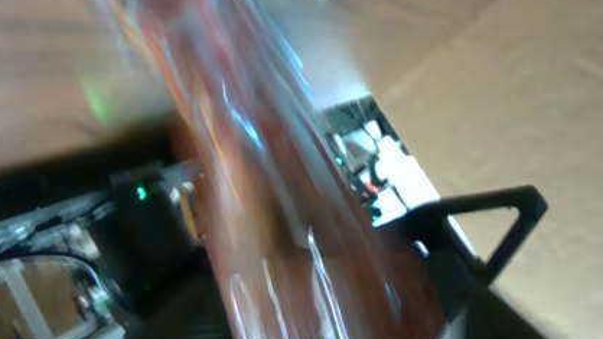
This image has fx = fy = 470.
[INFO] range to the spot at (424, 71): 30.0 inches.
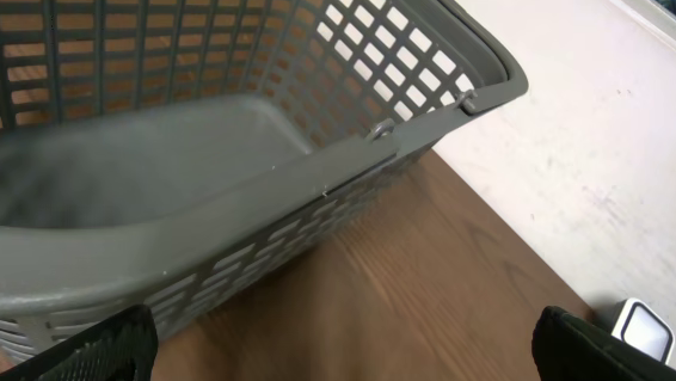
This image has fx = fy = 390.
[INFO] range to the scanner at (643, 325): 21.6 inches.
